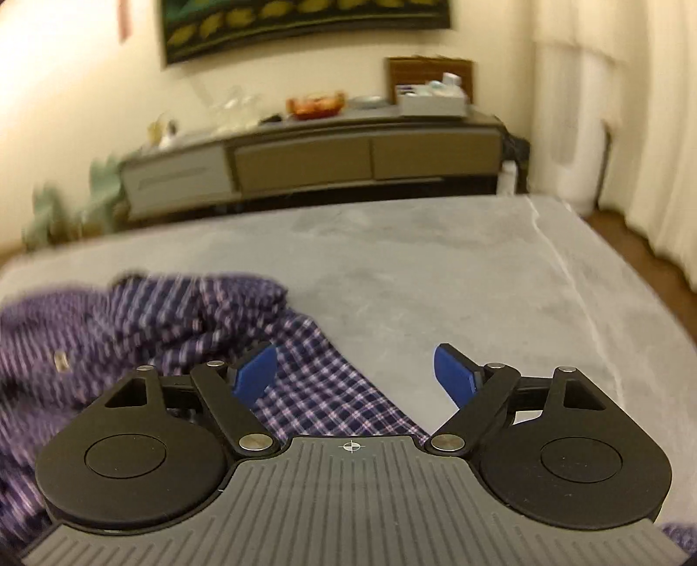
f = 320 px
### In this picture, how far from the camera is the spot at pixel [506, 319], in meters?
0.240 m

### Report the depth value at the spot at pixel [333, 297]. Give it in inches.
11.1 in

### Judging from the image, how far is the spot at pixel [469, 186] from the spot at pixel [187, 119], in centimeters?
142.2 cm

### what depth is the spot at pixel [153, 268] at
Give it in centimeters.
34.6 cm

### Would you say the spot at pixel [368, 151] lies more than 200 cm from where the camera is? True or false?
False

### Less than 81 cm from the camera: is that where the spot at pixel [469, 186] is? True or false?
False

